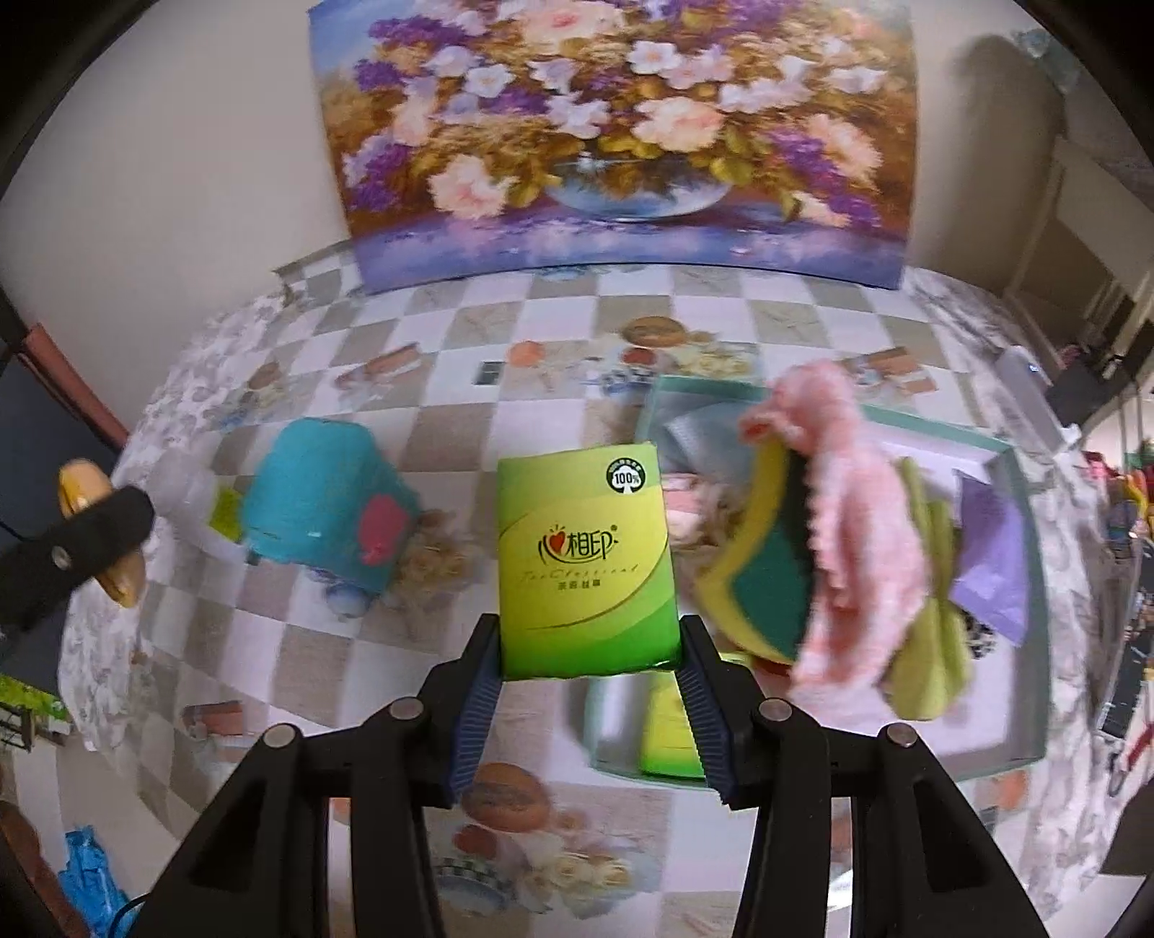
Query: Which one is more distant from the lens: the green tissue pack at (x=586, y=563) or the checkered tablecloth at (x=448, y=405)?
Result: checkered tablecloth
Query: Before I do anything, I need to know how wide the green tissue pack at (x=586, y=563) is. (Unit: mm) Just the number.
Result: 45
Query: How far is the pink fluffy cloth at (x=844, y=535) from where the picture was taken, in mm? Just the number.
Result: 150
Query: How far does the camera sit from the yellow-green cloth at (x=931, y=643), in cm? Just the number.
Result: 16.4
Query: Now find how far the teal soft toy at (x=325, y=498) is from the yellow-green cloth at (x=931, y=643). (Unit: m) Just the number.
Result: 0.313
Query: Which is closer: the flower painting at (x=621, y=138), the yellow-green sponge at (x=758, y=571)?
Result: yellow-green sponge
